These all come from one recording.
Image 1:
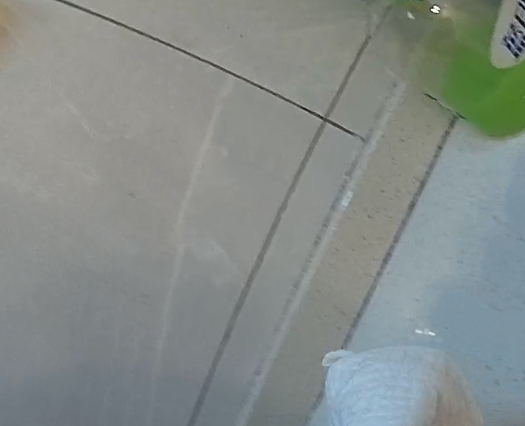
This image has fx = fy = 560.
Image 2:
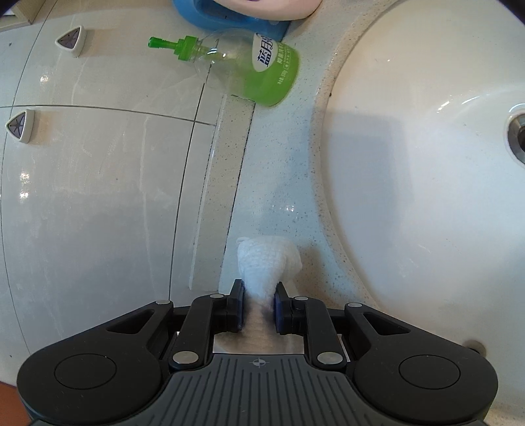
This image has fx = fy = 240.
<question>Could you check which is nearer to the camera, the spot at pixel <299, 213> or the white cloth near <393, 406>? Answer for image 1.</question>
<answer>white cloth near <393, 406></answer>
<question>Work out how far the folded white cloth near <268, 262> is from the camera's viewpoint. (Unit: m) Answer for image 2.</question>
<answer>0.133</answer>
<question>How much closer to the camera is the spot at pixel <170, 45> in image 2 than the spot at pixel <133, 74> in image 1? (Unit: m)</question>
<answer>0.148</answer>
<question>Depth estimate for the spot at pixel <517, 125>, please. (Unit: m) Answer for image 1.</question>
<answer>0.293</answer>
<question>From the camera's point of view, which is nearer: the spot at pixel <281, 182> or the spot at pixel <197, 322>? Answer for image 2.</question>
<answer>spot at pixel <197, 322></answer>
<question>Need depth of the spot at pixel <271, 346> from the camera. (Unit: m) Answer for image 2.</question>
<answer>0.108</answer>
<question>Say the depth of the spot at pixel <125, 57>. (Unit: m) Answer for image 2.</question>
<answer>0.242</answer>
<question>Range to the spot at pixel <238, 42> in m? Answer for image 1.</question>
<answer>0.357</answer>
